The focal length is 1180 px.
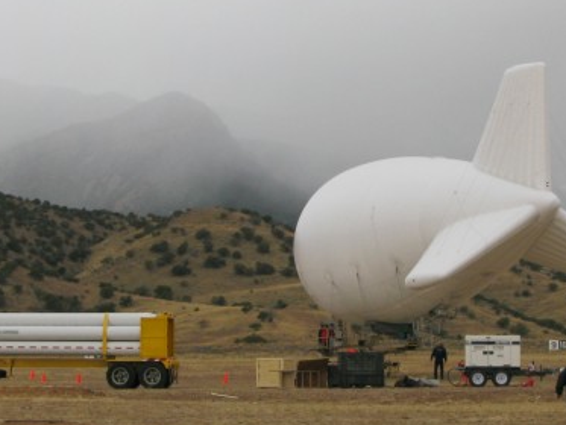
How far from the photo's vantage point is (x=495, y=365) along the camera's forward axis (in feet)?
138

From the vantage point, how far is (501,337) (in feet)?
139

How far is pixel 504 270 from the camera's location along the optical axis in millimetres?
40153

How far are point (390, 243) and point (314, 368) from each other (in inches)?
244

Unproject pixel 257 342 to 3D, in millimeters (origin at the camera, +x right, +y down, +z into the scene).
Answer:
(-1646, 8360, 76536)

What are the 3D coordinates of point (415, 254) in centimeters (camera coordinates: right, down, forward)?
(424, 135, 3785)

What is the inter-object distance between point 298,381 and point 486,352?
6.82m

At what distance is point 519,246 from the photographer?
3773cm

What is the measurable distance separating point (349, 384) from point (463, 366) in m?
4.83

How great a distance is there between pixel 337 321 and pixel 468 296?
5.54m

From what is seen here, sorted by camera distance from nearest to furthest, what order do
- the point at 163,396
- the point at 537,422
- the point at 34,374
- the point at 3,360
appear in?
the point at 537,422 < the point at 163,396 < the point at 3,360 < the point at 34,374

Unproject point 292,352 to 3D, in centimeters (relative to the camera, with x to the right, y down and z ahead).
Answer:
(56, 845, 7139)

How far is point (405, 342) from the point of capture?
42.3 meters

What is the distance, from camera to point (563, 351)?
73497 millimetres

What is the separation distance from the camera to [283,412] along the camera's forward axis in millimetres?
29988

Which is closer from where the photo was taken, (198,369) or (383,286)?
(383,286)

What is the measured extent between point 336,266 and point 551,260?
7.39 metres

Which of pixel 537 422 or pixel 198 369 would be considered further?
pixel 198 369

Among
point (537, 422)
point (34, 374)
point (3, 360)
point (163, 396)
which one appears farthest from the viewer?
point (34, 374)

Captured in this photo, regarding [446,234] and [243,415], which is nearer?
[243,415]

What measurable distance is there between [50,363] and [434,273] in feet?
53.4

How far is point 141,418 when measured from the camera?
2875cm

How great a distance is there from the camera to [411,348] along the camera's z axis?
41.9 m
